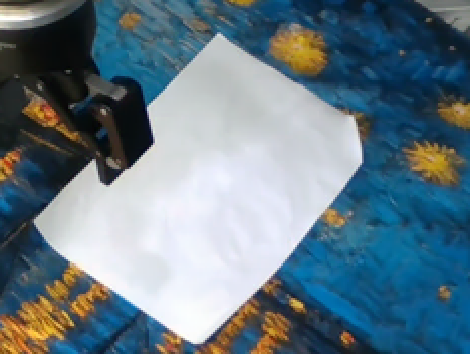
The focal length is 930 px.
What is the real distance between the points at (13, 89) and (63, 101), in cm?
9.1
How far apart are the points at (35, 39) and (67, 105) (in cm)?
6.9
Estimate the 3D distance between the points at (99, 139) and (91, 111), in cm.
1.8
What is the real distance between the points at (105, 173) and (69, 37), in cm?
12.1
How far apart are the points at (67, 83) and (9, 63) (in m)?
0.04
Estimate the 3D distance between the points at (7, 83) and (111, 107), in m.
0.13
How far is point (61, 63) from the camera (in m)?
0.54
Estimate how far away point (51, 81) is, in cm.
56.5
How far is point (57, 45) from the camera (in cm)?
52.1
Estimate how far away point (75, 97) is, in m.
0.56
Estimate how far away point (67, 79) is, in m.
0.55
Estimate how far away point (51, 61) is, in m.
0.53
